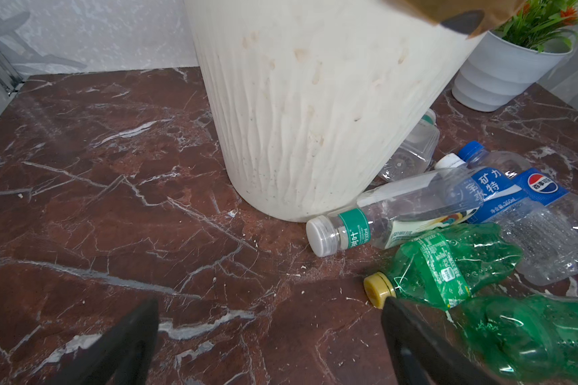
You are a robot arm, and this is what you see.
Q1. If you slide a card upward over the picture from the bottom, which of the yellow cap at pixel (378, 288) or the white cap at pixel (320, 230) disappears sooner?
A1. the yellow cap

Q2. If the white cap at pixel (320, 230) is pushed straight away from the green bottle at pixel (461, 257), which way does the white cap at pixel (320, 230) slide in the image, left or right?
A2. left

Q3. Would a small pan to the right move the green bottle at pixel (461, 257) closer to the edge of the picture?
A3. no

Q4. Treating the picture as a map oriented with north at the top, which is further south: the yellow cap at pixel (378, 288) or the white cap at pixel (320, 230)?
A4. the yellow cap

Q5. Suppose I mirror this picture across its horizontal axis. Would the yellow cap at pixel (378, 288) then appear on the left or right?
A5. right

